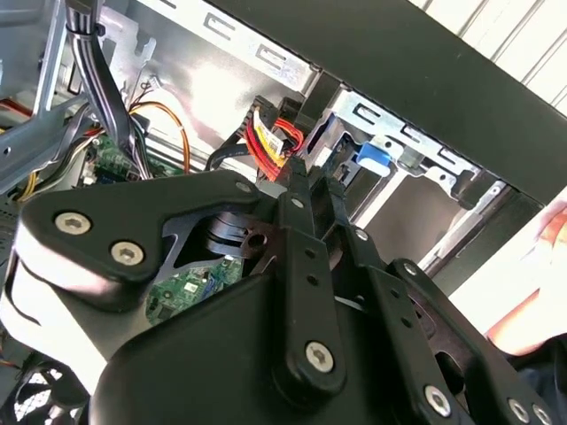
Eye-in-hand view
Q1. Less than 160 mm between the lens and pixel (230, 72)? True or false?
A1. false

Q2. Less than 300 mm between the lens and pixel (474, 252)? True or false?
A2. true

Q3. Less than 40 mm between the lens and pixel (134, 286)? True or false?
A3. false

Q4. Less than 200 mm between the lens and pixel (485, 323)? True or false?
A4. false

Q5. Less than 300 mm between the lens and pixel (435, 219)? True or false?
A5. true

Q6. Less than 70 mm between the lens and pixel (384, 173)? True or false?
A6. false

